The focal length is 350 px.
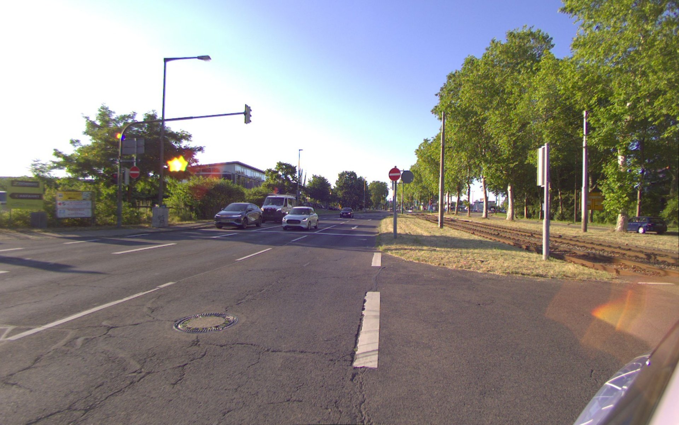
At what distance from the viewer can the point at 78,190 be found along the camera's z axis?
58.3 feet

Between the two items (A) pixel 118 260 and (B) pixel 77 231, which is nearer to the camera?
(A) pixel 118 260

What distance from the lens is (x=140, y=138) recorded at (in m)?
21.5

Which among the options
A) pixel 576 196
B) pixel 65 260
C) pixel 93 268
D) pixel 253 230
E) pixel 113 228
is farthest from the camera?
pixel 576 196

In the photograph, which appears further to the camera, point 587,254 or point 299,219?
point 299,219

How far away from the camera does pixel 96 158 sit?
19846 mm

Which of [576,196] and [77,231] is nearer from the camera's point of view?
[77,231]

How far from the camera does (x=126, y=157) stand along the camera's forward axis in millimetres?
20083

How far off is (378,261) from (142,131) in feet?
64.3

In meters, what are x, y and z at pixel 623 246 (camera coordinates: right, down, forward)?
(13.22, 1.67, 16.09)

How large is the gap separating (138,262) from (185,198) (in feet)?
73.7

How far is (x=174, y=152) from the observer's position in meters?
23.2

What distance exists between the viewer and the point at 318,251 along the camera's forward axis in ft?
37.9

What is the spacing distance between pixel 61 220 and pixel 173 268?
13601mm

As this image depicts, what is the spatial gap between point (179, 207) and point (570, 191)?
225 ft

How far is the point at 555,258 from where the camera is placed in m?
10.4

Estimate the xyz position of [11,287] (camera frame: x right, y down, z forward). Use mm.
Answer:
(-5485, 1280, 5946)

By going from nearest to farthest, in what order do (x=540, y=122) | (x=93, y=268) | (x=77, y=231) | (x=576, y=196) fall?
(x=93, y=268), (x=77, y=231), (x=540, y=122), (x=576, y=196)

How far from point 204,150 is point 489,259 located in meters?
20.1

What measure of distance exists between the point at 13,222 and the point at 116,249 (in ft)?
31.8

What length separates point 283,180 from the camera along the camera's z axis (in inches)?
2205

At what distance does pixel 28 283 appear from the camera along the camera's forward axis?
6.26 metres

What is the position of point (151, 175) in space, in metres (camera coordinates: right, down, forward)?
(-12.90, -2.24, 24.69)
